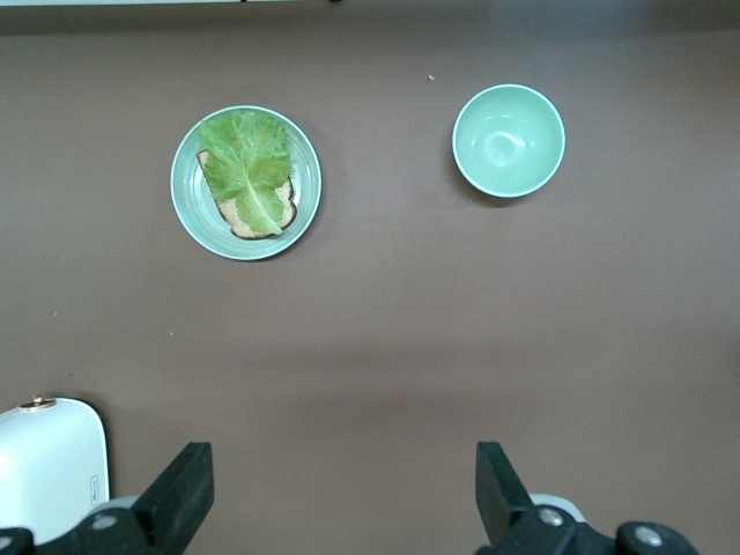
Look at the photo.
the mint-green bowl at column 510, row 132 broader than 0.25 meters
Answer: no
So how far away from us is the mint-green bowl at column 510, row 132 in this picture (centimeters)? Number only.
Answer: 57.3
